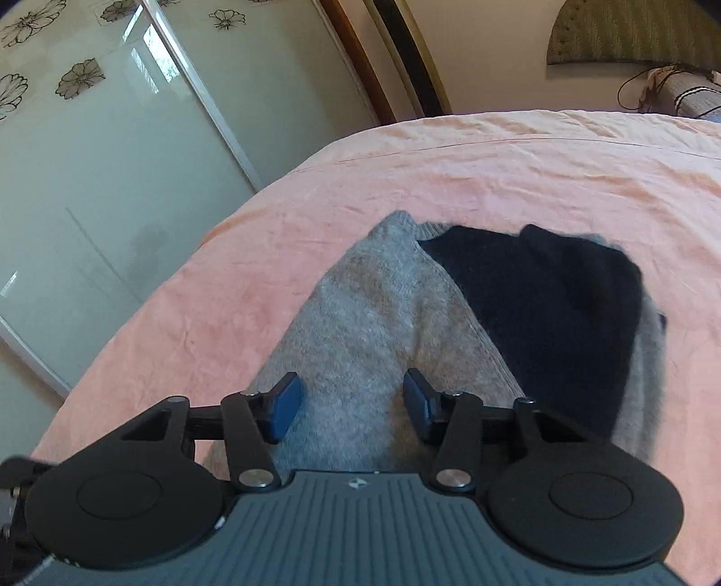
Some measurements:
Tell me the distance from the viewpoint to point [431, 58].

approx. 0.906 m

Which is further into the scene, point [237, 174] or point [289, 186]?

point [237, 174]

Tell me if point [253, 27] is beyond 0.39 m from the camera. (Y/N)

Y

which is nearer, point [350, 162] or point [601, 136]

point [601, 136]

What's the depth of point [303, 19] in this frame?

approx. 0.939 m

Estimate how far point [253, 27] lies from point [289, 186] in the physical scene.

approx. 0.786 m

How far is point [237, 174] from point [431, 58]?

approx. 0.757 m

